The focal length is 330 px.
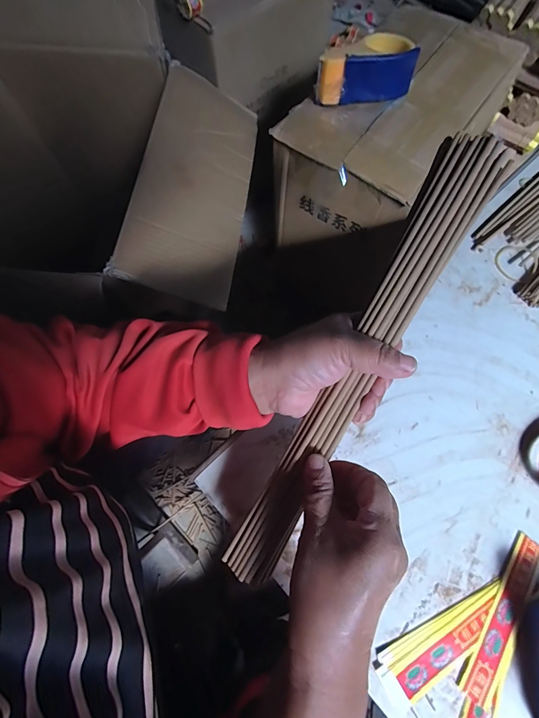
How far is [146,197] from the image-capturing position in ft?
1.484

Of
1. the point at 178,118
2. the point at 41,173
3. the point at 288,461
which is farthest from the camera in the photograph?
the point at 41,173

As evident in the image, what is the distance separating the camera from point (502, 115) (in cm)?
97.2

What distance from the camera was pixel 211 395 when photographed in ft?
0.817

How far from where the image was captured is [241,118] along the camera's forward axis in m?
0.574

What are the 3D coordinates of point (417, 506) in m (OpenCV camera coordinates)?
(0.142, 0.142, 0.318)

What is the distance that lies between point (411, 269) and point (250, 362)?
13.1cm

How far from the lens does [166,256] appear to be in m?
0.450

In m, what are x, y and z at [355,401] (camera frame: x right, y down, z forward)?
(0.062, 0.030, 0.238)

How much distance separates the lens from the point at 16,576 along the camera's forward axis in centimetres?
16.5

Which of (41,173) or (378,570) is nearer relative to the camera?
(378,570)

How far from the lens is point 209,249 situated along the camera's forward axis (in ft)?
1.585

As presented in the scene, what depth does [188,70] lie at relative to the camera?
55.1 cm

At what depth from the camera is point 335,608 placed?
18.0cm

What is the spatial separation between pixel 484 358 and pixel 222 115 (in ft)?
1.785

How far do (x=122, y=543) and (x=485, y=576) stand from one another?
31.2 centimetres

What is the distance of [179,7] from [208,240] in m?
0.396

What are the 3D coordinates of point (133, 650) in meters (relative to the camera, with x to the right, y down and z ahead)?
(-0.083, 0.178, 0.202)

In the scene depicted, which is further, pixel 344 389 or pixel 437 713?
pixel 437 713

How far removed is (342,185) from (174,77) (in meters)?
0.317

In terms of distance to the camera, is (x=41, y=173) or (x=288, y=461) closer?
(x=288, y=461)

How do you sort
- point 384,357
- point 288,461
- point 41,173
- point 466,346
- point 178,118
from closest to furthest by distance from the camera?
point 384,357, point 288,461, point 466,346, point 178,118, point 41,173

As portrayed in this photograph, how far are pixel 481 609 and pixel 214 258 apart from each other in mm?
493
